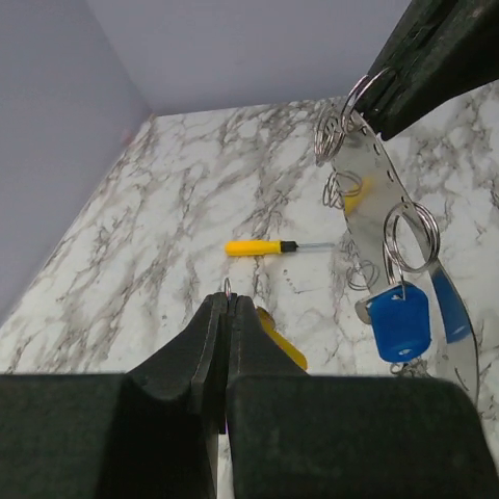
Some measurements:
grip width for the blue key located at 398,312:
2.0 centimetres
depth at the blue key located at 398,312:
14.7 centimetres
